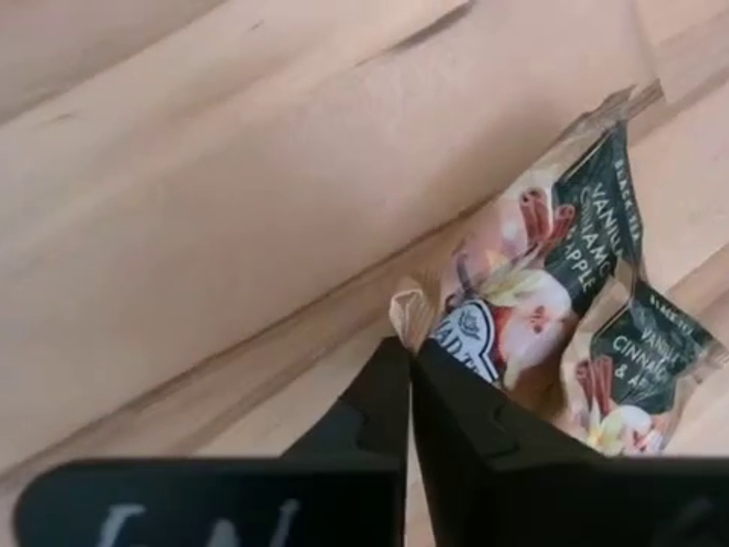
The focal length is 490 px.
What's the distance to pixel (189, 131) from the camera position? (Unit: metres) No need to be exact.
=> 0.09
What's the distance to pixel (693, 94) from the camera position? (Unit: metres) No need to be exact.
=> 0.13
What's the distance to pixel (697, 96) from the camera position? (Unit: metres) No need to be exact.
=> 0.13
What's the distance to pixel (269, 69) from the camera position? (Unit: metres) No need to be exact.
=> 0.09
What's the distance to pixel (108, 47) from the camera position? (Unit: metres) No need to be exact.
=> 0.08
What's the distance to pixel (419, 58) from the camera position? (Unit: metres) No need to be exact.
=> 0.10
